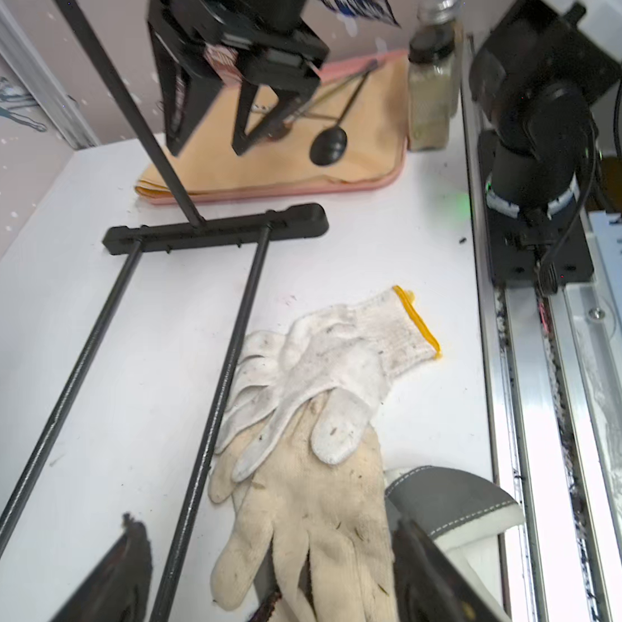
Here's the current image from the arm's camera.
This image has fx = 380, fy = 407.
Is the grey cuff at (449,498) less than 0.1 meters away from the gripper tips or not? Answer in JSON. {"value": false}
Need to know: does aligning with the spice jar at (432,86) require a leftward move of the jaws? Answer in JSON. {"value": false}
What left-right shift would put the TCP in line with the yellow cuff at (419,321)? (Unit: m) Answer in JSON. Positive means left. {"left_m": -0.133}
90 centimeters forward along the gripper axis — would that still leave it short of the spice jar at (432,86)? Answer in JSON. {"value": false}
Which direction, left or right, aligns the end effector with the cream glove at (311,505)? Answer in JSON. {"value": "right"}
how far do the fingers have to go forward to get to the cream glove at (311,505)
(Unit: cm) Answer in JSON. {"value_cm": 11.3}
